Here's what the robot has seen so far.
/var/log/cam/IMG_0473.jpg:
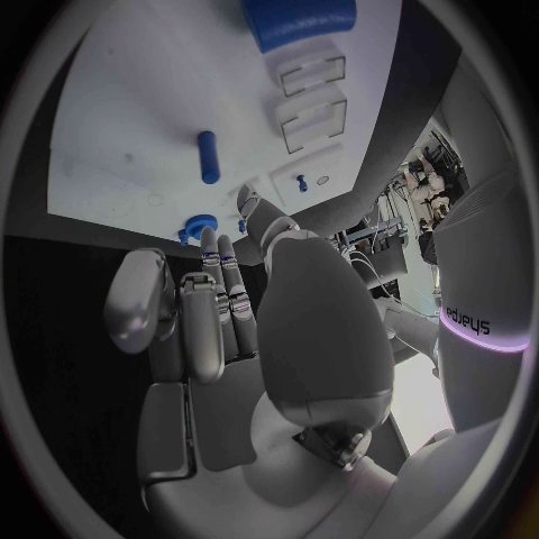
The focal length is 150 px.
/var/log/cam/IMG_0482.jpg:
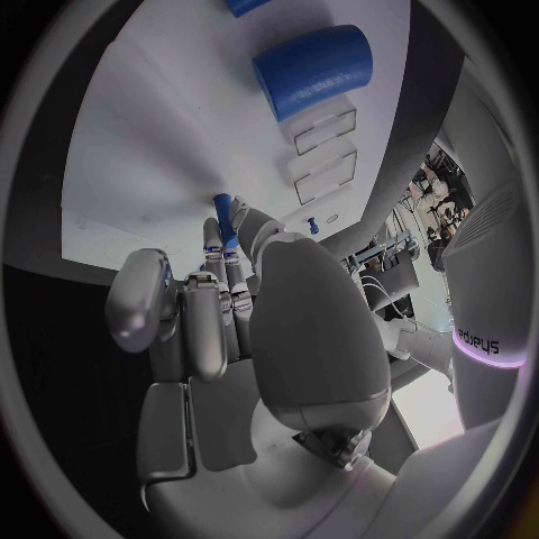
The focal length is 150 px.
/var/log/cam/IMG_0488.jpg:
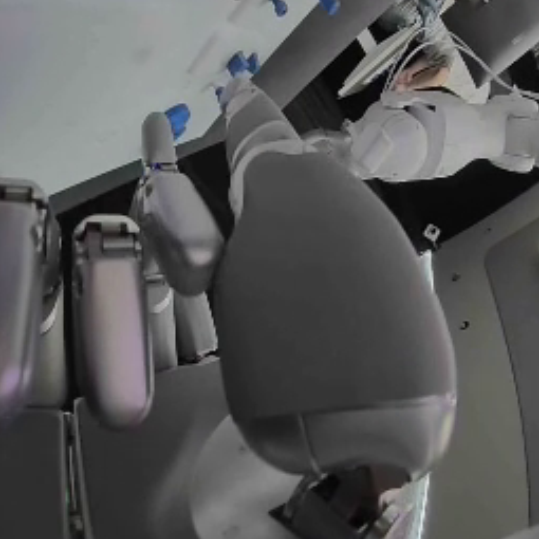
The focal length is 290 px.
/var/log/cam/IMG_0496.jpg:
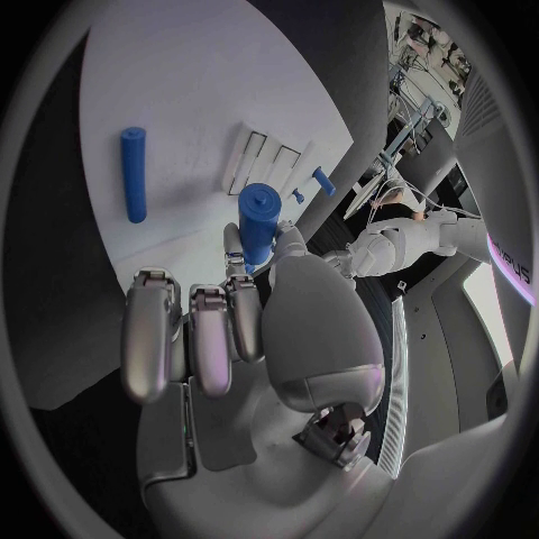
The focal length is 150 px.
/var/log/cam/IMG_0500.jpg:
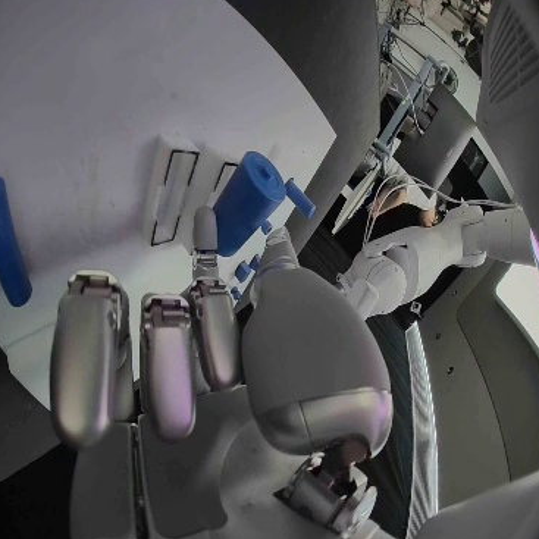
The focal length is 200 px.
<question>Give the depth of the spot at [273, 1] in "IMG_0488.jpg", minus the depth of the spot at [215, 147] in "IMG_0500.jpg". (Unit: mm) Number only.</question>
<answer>97</answer>
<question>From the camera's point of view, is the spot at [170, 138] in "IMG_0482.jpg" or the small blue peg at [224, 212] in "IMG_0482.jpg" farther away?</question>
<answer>small blue peg at [224, 212] in "IMG_0482.jpg"</answer>
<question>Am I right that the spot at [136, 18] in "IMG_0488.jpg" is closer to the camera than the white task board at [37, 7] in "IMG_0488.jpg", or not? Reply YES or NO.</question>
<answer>NO</answer>
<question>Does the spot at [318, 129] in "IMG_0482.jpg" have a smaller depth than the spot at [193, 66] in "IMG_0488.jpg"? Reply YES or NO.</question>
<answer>YES</answer>
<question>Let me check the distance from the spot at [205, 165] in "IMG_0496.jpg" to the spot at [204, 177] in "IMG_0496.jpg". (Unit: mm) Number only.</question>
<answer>10</answer>
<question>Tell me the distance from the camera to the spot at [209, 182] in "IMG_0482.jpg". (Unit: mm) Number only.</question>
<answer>120</answer>
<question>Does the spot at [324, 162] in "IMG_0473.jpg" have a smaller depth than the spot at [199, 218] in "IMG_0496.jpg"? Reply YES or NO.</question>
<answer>NO</answer>
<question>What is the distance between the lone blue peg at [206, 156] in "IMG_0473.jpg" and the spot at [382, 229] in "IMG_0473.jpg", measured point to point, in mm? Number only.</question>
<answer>1612</answer>
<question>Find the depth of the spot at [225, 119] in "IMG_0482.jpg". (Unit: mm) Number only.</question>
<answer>81</answer>
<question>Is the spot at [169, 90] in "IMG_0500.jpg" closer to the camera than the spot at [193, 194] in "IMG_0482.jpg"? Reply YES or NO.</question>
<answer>YES</answer>
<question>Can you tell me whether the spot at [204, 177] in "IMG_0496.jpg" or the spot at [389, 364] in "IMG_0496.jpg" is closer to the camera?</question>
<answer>spot at [204, 177] in "IMG_0496.jpg"</answer>
